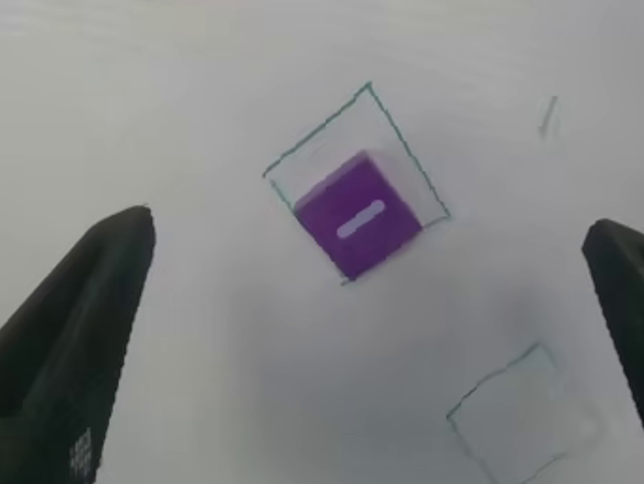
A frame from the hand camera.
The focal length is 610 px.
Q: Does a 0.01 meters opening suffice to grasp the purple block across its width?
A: no
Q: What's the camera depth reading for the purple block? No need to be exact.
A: approx. 0.20 meters
